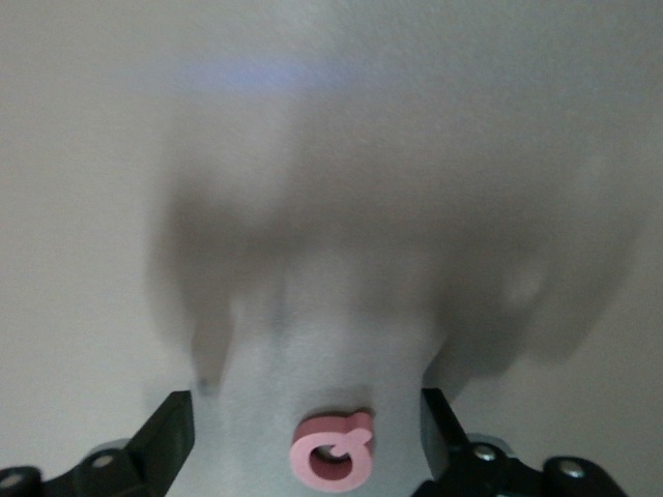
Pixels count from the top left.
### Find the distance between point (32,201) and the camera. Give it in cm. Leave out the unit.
13.5

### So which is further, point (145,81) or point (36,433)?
point (36,433)

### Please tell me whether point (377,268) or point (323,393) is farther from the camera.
point (323,393)

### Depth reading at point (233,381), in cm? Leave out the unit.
15.7

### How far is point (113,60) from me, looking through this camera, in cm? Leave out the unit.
11.7

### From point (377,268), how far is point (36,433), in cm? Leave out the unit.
17.1

